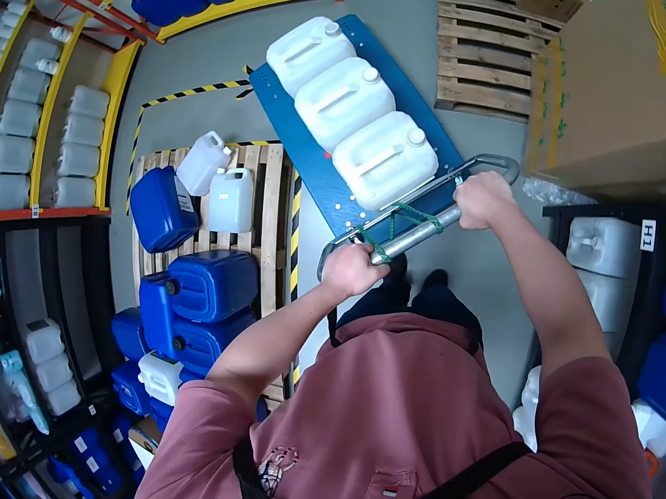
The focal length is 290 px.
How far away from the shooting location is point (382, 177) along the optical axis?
80.1cm

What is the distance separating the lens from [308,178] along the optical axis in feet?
4.173

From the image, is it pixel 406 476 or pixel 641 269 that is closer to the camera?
pixel 406 476

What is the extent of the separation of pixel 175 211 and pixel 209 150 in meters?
0.335

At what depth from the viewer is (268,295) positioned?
139.6 cm

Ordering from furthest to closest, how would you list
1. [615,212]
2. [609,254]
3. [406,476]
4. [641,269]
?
1. [609,254]
2. [615,212]
3. [641,269]
4. [406,476]

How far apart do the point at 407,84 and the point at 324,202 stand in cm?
66.0

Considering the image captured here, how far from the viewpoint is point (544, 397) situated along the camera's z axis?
0.662 ft

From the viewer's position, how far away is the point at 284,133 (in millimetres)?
1290

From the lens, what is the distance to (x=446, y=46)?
1101 millimetres

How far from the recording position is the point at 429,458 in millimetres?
173

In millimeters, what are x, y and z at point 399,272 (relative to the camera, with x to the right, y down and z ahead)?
(298, 104, 1279)

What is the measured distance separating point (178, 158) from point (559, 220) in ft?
6.649

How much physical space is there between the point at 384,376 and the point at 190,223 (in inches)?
54.44

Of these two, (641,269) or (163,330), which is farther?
(163,330)

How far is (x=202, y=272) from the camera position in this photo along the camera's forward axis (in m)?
1.075

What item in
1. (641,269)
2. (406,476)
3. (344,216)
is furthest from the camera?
(344,216)

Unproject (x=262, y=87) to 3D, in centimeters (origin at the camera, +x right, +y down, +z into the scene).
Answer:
(-39.3, -82.2, 130.0)

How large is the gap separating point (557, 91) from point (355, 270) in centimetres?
105.4

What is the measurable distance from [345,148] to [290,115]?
608mm

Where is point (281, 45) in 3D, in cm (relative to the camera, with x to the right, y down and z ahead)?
(-21.0, -69.7, 81.8)

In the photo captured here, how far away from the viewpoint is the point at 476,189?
435 millimetres

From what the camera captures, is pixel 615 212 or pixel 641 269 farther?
pixel 615 212
